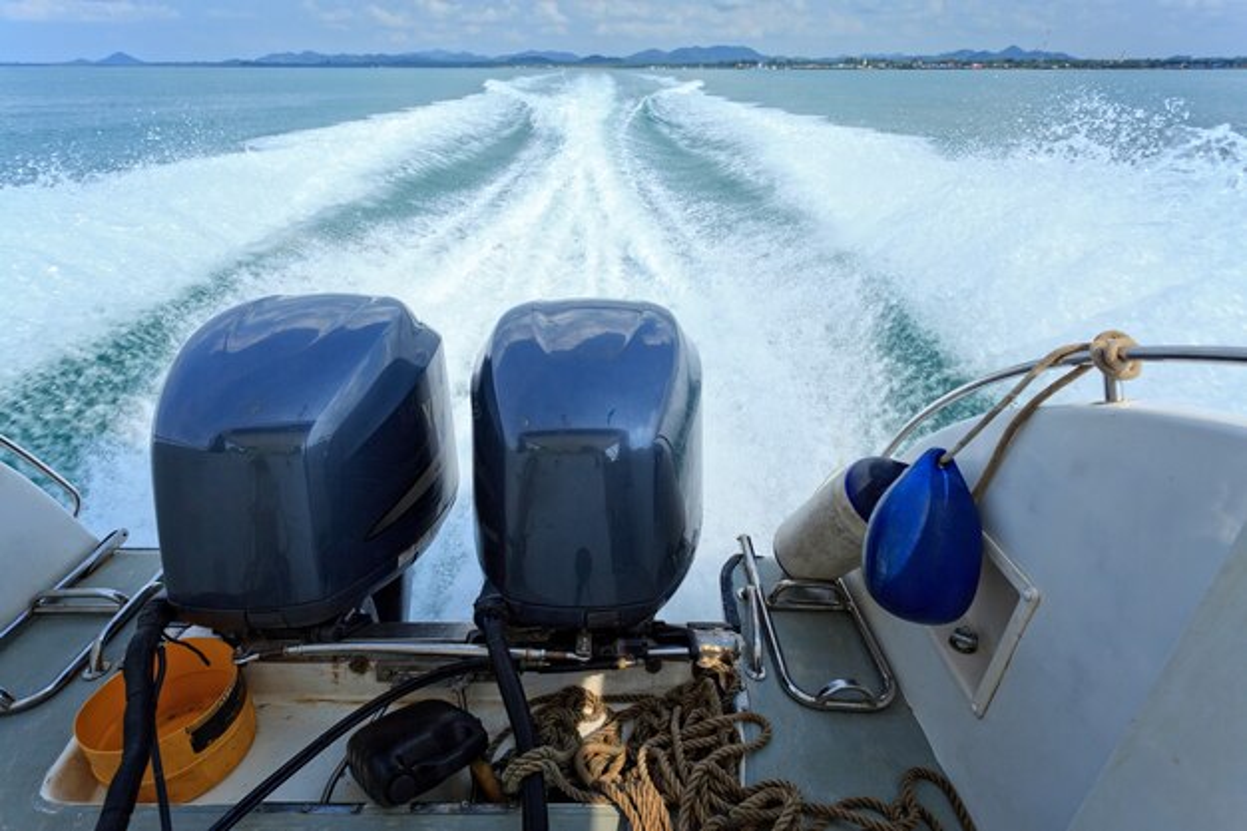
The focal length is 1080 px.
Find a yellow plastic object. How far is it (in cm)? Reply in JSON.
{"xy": [180, 722], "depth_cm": 214.2}
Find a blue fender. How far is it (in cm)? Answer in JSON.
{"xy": [925, 545], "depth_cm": 200.0}
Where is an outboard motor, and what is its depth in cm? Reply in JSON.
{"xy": [299, 459], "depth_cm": 198.2}
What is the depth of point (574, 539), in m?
2.021
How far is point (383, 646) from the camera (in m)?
2.107
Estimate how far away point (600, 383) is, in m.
2.097
